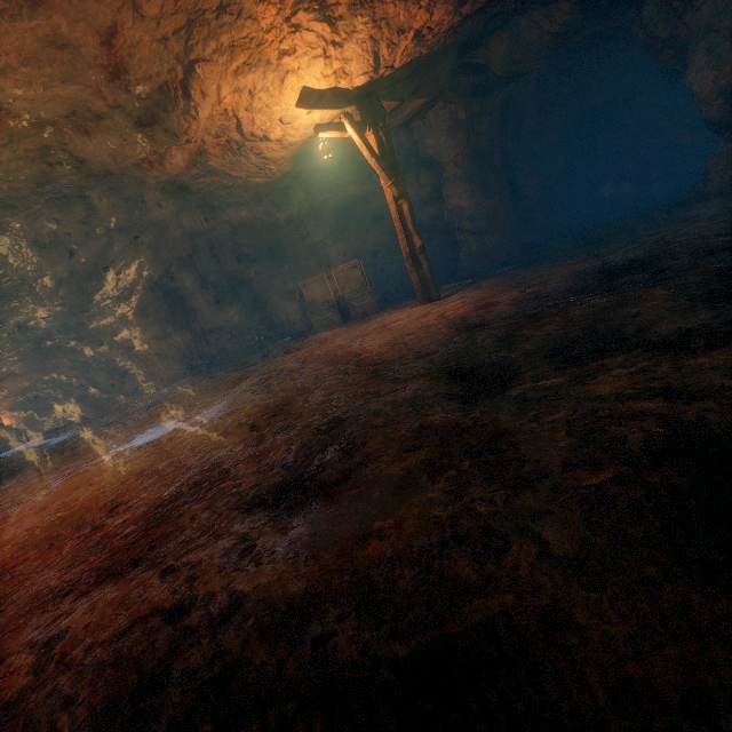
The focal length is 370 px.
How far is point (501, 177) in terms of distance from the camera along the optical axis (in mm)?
11859

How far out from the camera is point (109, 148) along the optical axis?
6.56 m

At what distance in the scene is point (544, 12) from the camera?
785 cm

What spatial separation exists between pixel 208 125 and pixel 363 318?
238 inches

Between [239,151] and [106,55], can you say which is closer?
[106,55]

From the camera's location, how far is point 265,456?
2.95 metres

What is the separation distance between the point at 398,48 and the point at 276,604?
8.58 metres

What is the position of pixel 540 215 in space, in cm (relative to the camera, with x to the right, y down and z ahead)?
(620, -535, 1301)

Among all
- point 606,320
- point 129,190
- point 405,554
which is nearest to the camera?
point 405,554

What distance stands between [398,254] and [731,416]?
13.6 meters

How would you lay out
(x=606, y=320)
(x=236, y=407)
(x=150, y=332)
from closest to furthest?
1. (x=606, y=320)
2. (x=236, y=407)
3. (x=150, y=332)

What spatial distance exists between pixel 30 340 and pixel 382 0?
68.0 ft

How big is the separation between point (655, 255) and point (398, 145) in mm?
9375

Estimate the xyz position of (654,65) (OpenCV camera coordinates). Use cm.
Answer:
(1004, -1043, 1272)

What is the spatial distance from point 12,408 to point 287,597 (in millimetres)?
22748

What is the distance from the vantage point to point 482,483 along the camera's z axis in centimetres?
166

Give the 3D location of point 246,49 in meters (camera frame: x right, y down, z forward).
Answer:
(-1.94, -5.12, 5.93)

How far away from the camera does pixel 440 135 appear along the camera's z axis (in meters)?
10.8

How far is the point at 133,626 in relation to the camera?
1.50 meters

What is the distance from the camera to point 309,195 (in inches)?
536

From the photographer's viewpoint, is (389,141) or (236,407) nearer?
(236,407)

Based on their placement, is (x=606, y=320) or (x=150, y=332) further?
(x=150, y=332)

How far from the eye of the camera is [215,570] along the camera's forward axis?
169 cm
